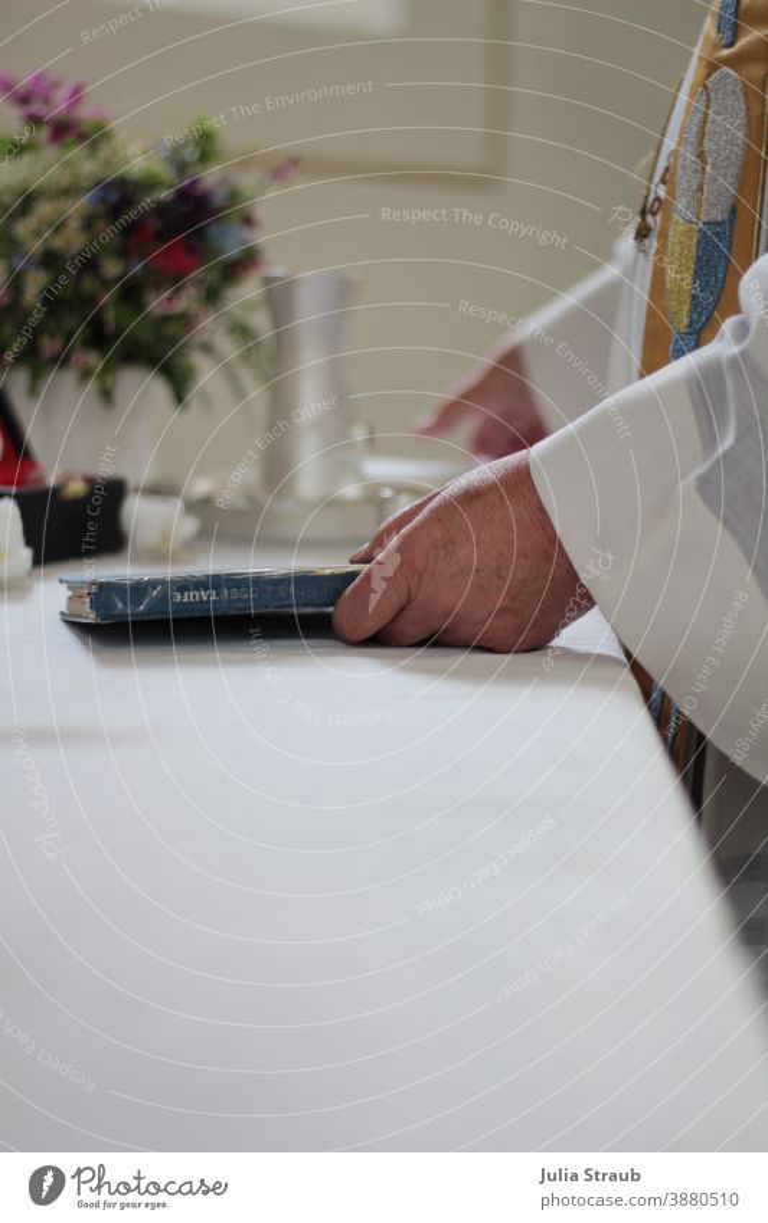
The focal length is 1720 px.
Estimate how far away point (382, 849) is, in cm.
66.1
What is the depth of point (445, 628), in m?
0.89
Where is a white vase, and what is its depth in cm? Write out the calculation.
Location: (309, 388)
Edges: (306, 503), (311, 272)
Apparent size = √((311 − 306)² + (503 − 272)²) = 231 px
Physical size ≈ 19.2 cm
Distance = focal length × physical size ÷ apparent size = 1720 × 19.2 ÷ 231 = 143.0 cm
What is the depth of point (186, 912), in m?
0.63
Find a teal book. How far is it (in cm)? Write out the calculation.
Location: (205, 594)
Edges: (67, 602), (349, 585)
Apparent size = √((349 − 67)² + (602 − 585)²) = 283 px
Physical size ≈ 14.3 cm
Distance = focal length × physical size ÷ apparent size = 1720 × 14.3 ÷ 283 = 86.9 cm
